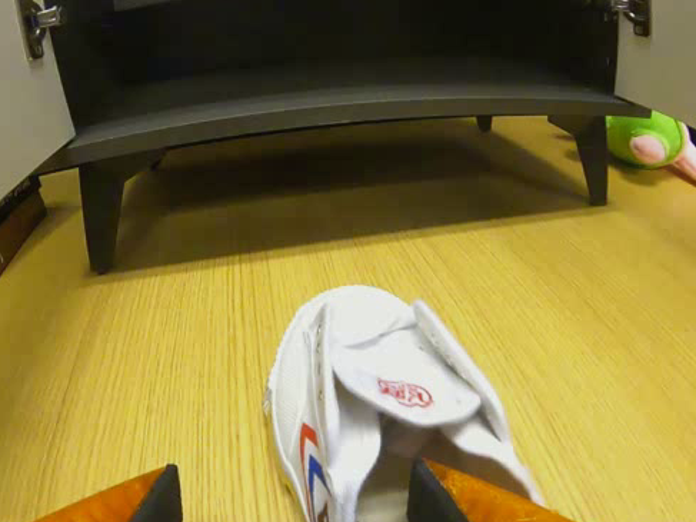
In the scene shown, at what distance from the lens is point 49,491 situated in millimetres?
164

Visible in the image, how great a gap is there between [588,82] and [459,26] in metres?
0.261

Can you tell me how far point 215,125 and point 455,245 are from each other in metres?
0.199

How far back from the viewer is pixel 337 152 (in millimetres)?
523

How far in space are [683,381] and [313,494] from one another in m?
0.227

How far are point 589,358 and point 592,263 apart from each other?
11.0cm

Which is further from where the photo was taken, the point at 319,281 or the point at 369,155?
the point at 369,155

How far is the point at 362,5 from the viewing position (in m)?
0.496

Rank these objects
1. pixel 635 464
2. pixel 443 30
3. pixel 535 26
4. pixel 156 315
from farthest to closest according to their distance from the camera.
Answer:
pixel 443 30
pixel 535 26
pixel 156 315
pixel 635 464

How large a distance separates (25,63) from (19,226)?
9.96 inches

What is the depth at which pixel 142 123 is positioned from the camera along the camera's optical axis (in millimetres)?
273

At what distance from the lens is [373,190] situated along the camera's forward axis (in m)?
0.428

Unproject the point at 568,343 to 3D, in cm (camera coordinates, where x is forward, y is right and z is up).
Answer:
(24.7, 13.2, -5.4)

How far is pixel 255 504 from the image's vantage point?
0.563ft

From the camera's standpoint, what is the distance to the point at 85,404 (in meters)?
0.217

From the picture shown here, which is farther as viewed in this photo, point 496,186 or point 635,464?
point 496,186

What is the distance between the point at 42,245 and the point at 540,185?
1.646ft

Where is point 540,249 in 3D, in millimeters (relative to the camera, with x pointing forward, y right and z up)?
(332, 150, 11)

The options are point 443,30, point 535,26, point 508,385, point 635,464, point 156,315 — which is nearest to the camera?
point 635,464

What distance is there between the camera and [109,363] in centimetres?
24.6

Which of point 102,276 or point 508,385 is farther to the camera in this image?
point 102,276

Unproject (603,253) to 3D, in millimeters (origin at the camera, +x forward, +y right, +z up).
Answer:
(325, 205, 9)

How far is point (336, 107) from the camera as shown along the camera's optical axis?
276mm
